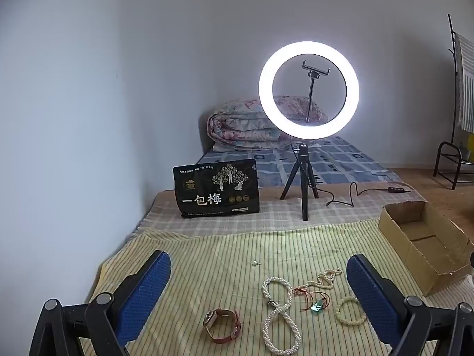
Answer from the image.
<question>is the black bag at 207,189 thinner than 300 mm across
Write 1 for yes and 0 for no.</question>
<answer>1</answer>
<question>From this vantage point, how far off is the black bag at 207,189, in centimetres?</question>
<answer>58.6 cm</answer>
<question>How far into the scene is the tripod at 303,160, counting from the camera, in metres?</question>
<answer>0.579 m</answer>
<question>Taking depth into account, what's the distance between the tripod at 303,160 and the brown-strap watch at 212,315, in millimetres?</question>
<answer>446 mm</answer>
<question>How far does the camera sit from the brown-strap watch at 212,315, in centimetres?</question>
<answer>29.4 cm</answer>
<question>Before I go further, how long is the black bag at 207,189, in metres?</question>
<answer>0.232 m</answer>
